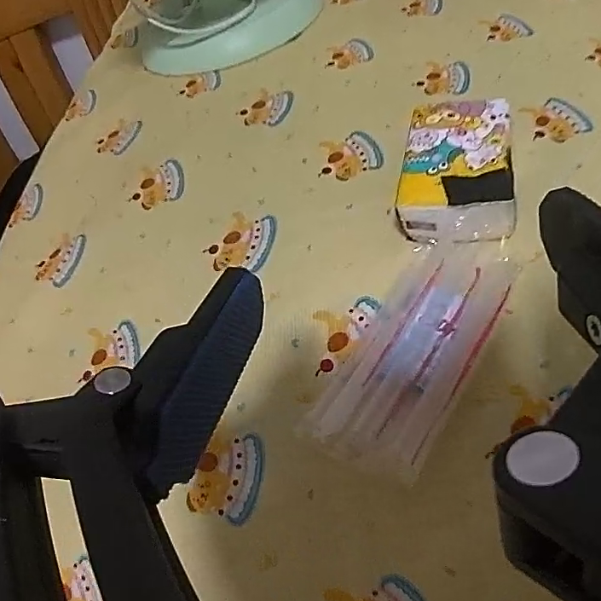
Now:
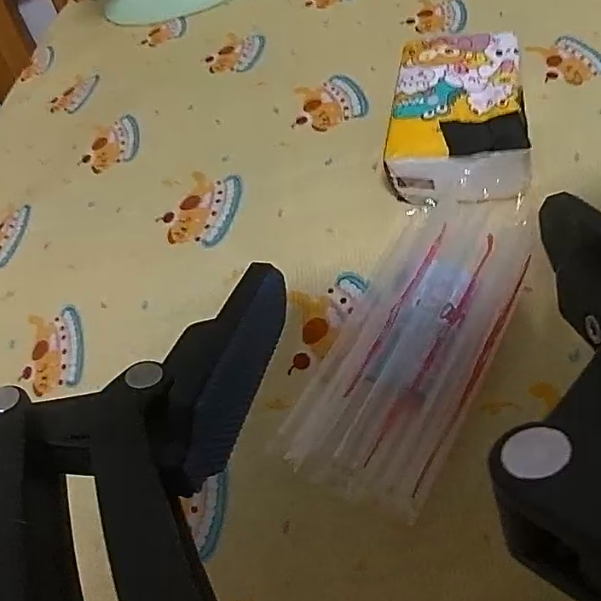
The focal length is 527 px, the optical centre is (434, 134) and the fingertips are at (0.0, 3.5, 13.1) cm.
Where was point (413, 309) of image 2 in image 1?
[415, 324]
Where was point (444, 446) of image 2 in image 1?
[437, 427]
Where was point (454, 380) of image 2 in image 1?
[446, 377]
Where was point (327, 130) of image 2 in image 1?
[348, 180]
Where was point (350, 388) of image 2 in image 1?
[365, 383]
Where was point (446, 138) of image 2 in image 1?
[445, 190]
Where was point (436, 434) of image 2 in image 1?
[431, 417]
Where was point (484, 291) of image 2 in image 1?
[472, 311]
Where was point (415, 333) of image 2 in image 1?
[417, 342]
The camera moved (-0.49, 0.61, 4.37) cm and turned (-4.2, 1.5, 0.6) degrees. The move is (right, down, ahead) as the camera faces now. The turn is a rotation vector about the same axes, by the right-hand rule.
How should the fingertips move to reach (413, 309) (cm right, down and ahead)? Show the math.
Match in image 1: (415, 324)
Lens distortion: too large to triangulate
Estimated depth ≈ 13.9 cm
Right of the camera ≈ -0.6 cm
Down from the camera ≈ 4.8 cm
Offset = (right, down, depth) − fingertips = (-0.6, 4.8, 13.9) − (0.0, 3.5, 13.1) = (-0.6, 1.3, 0.8) cm
Would closing now pinch that exact spot? maybe
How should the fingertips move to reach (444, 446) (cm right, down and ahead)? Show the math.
Match in image 1: (437, 427)
Lens distortion: significant, but it mostly cancels in the depth
With the camera's turn undone = (437, 427) rotated by (4.2, -1.5, -0.6) degrees = (426, 378)
Parallax in y = 378 − 446 = -68 px
Pixels from centre = 378 − 134 = 244 px
Depth = (focal length × move down − pixels from centre × move ahead) / parallax = (527 × 0.61 − 244 × 4.37) / (-68) = (321.47 − 1066.28) / (-68) = -744.81 / (-68) = 11.0 cm
Right of the camera ≈ 0.2 cm
Down from the camera ≈ 7.5 cm
Offset = (right, down, depth) − fingertips = (0.2, 7.5, 11.0) − (0.0, 3.5, 13.1) = (0.2, 4.0, -2.1) cm
Would closing now pinch that exact spot? no
